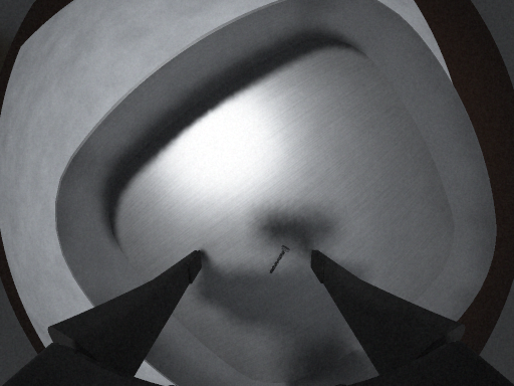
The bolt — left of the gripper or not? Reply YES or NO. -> NO.
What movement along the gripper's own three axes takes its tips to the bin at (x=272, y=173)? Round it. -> Right by 0in / up by 3in / forward by 0in.
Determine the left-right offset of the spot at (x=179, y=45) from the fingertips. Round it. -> Left by 3in.
